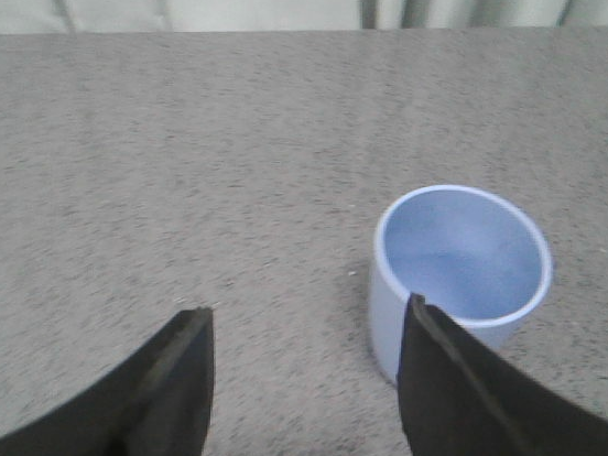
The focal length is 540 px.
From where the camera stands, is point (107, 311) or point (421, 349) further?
point (107, 311)

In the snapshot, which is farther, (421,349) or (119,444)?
(421,349)

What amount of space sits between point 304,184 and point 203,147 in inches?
3.63

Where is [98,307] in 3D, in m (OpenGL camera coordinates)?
(-0.130, -0.050, -0.346)

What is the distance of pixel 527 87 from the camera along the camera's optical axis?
499 mm

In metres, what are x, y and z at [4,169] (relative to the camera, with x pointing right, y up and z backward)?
(-0.231, 0.046, -0.421)

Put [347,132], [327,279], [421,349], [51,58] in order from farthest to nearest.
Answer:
[51,58], [347,132], [327,279], [421,349]

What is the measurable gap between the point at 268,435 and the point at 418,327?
0.215 m

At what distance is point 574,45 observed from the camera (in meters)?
0.543

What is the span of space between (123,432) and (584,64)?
1.871ft

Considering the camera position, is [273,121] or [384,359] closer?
[384,359]

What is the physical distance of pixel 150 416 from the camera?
8.0cm

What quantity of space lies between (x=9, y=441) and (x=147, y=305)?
0.942 feet

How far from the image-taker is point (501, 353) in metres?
0.331

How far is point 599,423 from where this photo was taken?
0.240ft

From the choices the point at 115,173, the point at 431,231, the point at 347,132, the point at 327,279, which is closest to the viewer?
the point at 431,231

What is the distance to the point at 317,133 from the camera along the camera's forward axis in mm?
454

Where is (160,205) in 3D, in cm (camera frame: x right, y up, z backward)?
(-10.7, 1.7, -40.1)

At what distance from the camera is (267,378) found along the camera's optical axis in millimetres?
319

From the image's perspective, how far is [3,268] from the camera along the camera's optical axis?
1.194 ft

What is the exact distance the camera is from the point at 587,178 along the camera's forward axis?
16.79 inches

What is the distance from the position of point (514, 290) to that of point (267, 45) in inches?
14.56

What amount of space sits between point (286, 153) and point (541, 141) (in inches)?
8.41
